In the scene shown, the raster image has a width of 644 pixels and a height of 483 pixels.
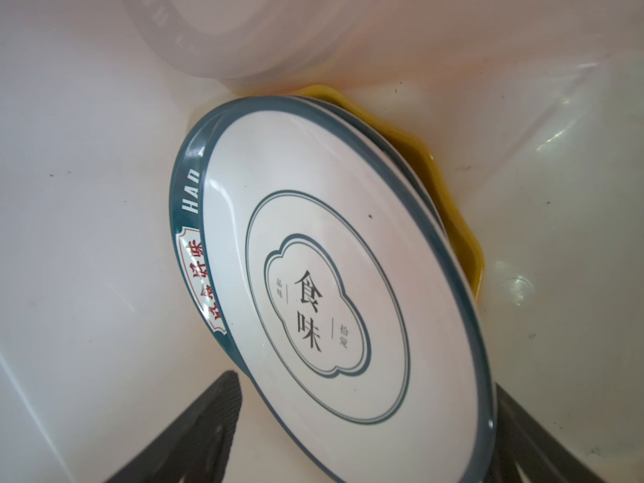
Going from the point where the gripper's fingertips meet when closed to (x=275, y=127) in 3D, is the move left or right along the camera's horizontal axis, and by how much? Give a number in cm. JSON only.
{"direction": "left", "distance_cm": 2.6}

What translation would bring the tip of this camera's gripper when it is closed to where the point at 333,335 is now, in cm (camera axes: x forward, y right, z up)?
(2.4, -0.4, 0.9)

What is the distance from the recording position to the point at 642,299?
0.100 metres

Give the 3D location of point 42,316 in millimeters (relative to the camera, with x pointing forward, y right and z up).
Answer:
(168, -152, -38)

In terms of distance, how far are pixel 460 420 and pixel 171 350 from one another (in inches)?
8.37

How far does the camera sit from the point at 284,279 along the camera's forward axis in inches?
5.42

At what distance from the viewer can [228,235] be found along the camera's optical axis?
0.159m

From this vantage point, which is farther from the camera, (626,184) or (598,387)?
(598,387)

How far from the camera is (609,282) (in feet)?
0.343

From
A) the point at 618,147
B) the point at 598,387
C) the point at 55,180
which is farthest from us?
the point at 55,180

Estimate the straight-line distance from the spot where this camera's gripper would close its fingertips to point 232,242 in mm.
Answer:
97

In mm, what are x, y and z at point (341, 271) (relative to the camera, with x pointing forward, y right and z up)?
(103, 8, -11)

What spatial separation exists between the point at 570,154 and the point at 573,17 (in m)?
0.046

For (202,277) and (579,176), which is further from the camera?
(202,277)

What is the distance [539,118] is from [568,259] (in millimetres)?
60

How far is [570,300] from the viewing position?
0.115 metres

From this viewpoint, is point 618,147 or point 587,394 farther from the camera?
point 587,394

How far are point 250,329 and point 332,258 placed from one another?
93 millimetres

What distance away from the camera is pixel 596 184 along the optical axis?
9.6 cm

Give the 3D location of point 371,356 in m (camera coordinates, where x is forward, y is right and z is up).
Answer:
(0.101, 0.019, -0.040)

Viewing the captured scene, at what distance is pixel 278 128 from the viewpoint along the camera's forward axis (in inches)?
3.88

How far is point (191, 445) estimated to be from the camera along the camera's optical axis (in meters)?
0.075

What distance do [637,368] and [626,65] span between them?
121 millimetres

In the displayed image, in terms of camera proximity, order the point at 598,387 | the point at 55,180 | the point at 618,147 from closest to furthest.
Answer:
the point at 618,147, the point at 598,387, the point at 55,180

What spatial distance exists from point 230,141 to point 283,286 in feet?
0.224

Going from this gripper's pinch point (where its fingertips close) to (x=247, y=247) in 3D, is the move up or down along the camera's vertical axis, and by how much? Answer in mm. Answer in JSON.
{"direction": "up", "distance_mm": 44}

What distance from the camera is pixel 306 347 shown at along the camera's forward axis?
0.142 meters
